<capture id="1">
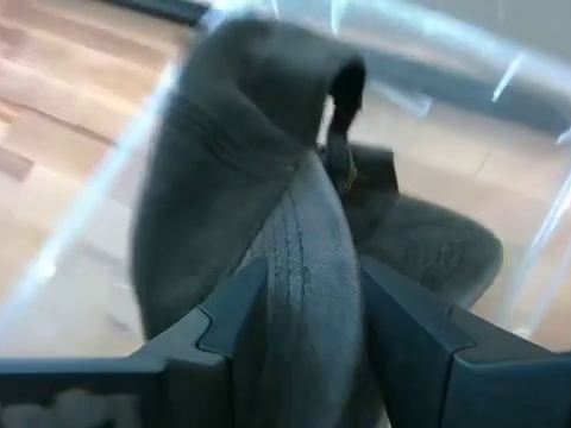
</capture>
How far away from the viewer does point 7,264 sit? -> 0.35 metres.
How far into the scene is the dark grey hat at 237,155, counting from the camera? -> 0.15 metres.
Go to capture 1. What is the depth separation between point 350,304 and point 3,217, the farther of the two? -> 0.27 metres.
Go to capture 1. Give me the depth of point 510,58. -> 0.31 metres.
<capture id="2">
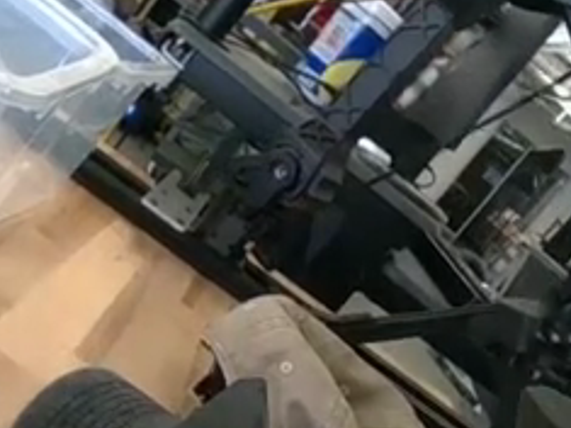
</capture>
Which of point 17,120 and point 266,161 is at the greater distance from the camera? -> Point 266,161.
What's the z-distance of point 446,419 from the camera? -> 0.69 metres.
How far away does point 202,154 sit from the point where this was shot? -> 0.75 metres.
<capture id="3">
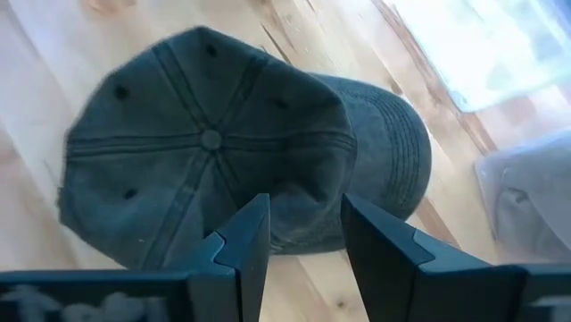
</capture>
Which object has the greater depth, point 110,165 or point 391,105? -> Point 391,105.
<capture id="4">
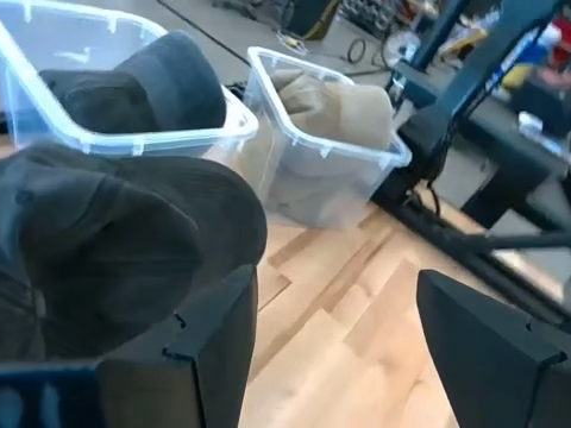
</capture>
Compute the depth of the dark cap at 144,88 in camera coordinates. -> 0.40 metres.
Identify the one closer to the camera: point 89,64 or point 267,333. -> Point 267,333.
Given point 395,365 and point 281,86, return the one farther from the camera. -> Point 281,86.
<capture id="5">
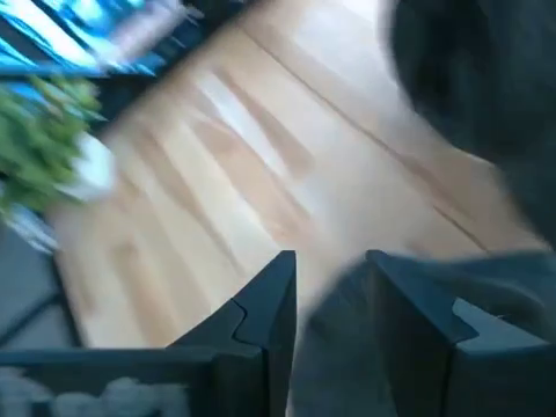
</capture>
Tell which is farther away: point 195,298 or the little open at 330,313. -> Point 195,298.
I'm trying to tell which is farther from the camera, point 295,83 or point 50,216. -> Point 50,216.
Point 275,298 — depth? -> 0.07 metres.
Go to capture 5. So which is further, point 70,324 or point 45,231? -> Point 45,231.
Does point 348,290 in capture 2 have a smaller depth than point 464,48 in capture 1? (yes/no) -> No.
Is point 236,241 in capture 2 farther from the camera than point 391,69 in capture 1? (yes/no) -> Yes.
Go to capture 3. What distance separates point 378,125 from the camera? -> 0.21 metres.
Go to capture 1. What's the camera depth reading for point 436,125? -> 0.31 metres.
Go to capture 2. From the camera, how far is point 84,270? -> 0.51 metres.
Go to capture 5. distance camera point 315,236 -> 0.36 metres.
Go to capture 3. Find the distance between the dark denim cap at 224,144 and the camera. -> 0.20 metres.
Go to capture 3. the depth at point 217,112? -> 0.20 metres.
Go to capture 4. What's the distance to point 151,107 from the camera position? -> 0.39 metres.
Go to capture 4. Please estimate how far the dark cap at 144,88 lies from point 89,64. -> 0.14 metres.
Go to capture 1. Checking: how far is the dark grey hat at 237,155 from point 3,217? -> 0.34 metres.
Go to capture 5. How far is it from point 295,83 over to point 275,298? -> 0.42 metres.
